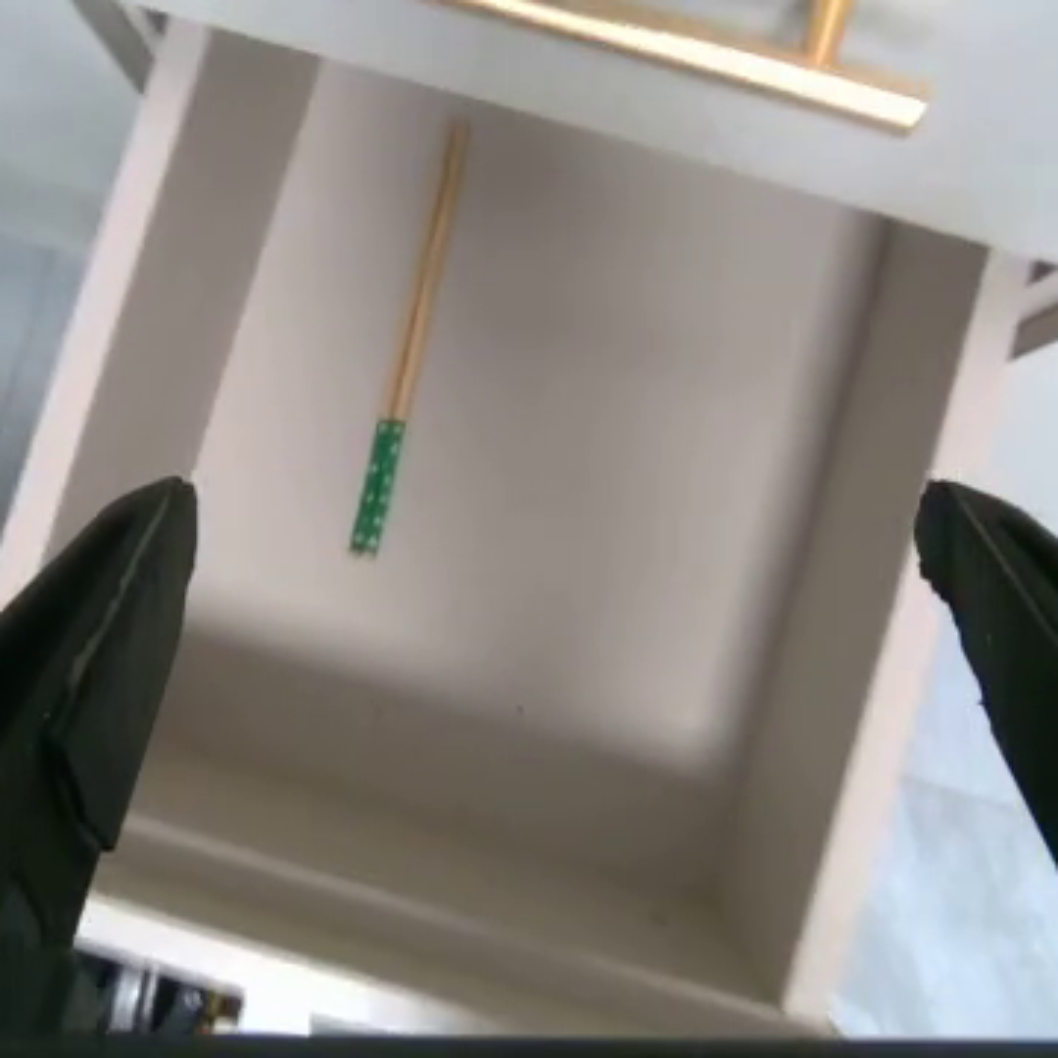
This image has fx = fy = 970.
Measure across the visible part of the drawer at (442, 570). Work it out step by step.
Real size: about 36.5 cm
Edge pixels: (31, 455), (914, 702)
Size in pixels = sqrt((914 - 31)^2 + (702 - 455)^2) = 917 px
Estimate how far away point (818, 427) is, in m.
0.529
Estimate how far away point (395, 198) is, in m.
0.530
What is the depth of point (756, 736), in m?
0.509
